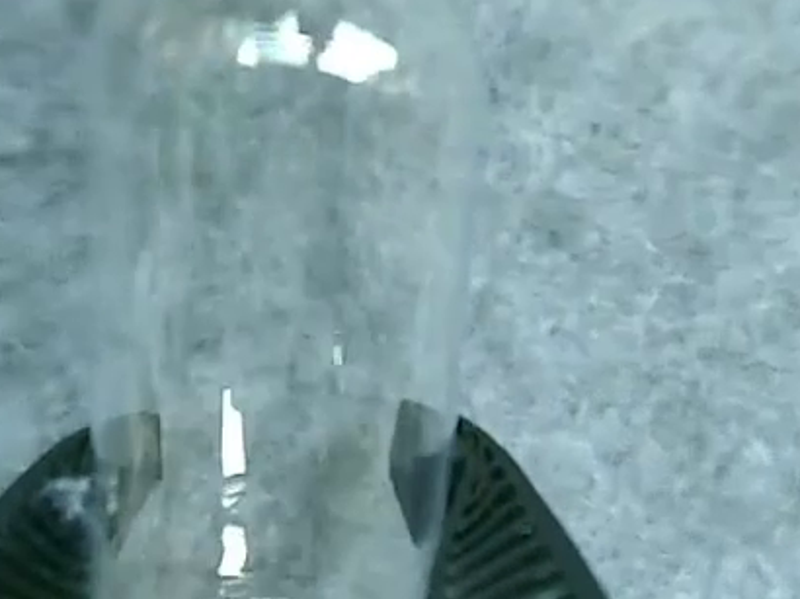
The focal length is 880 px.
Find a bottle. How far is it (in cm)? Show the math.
Pixel: (287, 110)
Edges: (98, 271), (467, 271)
Size in the image = 467 - 98 = 369 px
True size ≈ 4.9 cm
Distance from the camera = focal length * true size / size in the image = 880 * 4.9 / 369 = 11.7 cm
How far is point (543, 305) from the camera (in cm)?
12.1
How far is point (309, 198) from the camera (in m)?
0.11
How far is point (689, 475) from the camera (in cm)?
13.1
